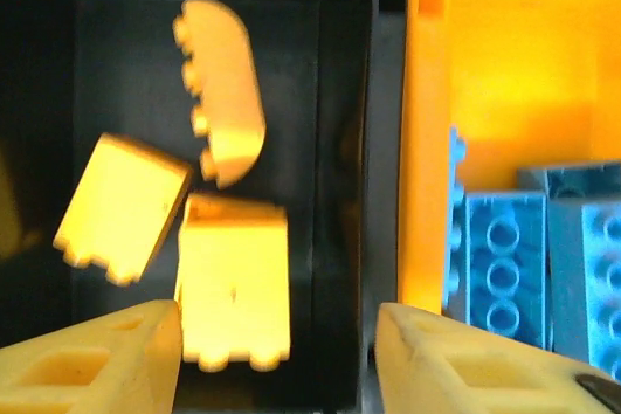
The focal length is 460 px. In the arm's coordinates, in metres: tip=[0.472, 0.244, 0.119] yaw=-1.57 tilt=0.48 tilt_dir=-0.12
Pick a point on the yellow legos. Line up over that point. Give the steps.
Yellow legos: at (233, 277)
Going straight down, the gripper lands at: (270, 276)
Gap right in the picture ≈ -0.011 m
Gap up in the picture ≈ -0.001 m
Picture right, in the arm's axes = (cos(yaw), sin(yaw)) = (cos(-1.57), sin(-1.57)) = (0.001, -1.000)
Picture up, in the arm's axes = (-sin(yaw), cos(yaw)) = (1.000, 0.001)
Move = gap right × picture right + gap up × picture up = -0.011 × (0.001, -1.000) + (-0.001) × (1.000, 0.001) = (-0.001, 0.011) m
Target = tip + move = (0.472, 0.244) + (-0.001, 0.011) = (0.471, 0.255) m
Length of the move = √((-0.001)² + 0.011²) = 0.011 m
Lined up before the move (within 0.02 m)? 0.011 < 0.02, so yes
